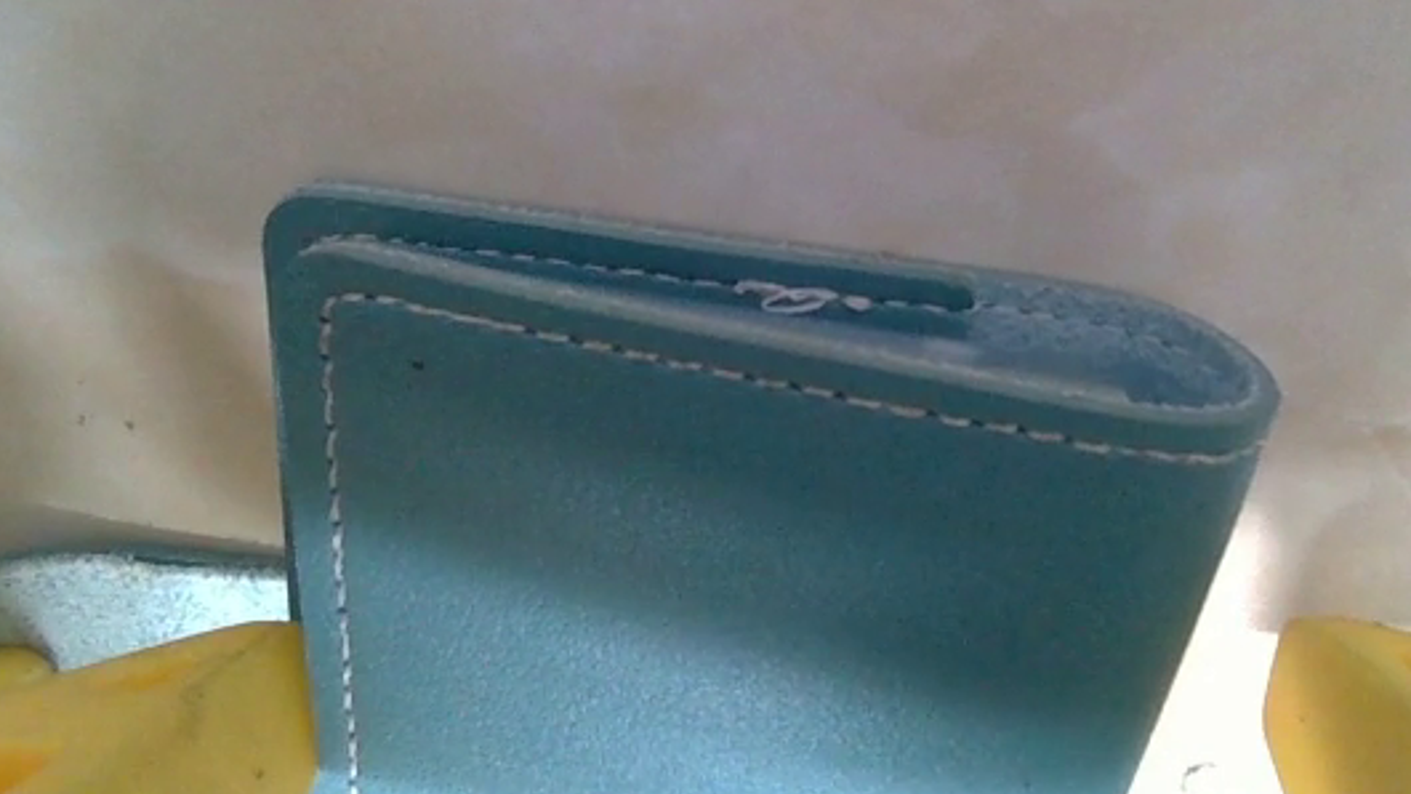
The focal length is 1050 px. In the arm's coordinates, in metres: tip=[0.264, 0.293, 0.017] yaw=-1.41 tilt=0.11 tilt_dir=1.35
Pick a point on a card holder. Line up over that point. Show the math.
Card holder: at (762, 611)
Spot straight below the gripper: (795, 671)
Error right in the picture ≈ -0.001 m
Error up in the picture ≈ 0.016 m
Picture right, in the arm's axes = (cos(yaw), sin(yaw)) = (cos(-1.41), sin(-1.41)) = (0.160, -0.987)
Picture up, in the arm's axes = (-sin(yaw), cos(yaw)) = (0.987, 0.160)
Move = error right * picture right + error up * picture up = -0.001 * (0.160, -0.987) + 0.016 * (0.987, 0.160) = (0.016, 0.004) m
Target = tip + move = (0.264, 0.293) + (0.016, 0.004) = (0.280, 0.297) m
Distance to move = sqrt(0.016^2 + 0.004^2) = 0.016 m
Lined up before the move (within 0.02 m)? 0.016 < 0.02, so yes
